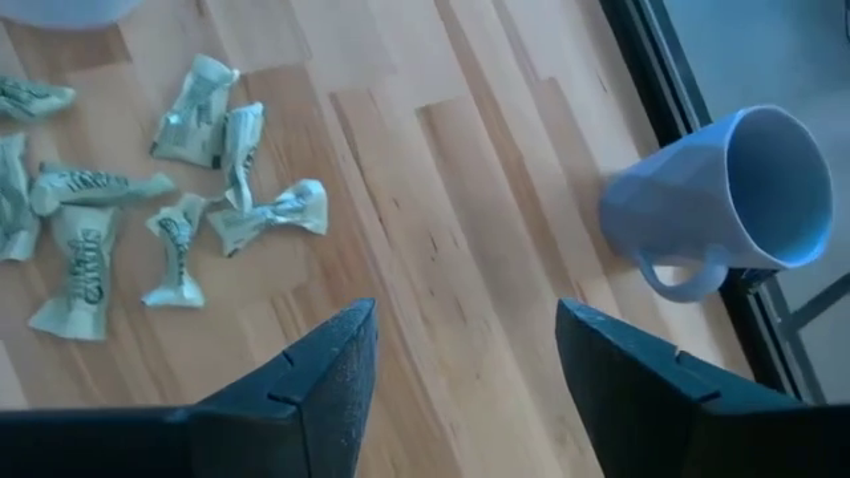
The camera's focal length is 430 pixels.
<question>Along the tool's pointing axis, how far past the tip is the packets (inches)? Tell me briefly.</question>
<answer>Roughly 3.3 inches.</answer>
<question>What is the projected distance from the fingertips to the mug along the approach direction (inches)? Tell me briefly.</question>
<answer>I'd say 4.3 inches.</answer>
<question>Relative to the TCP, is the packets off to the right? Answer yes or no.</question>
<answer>no</answer>
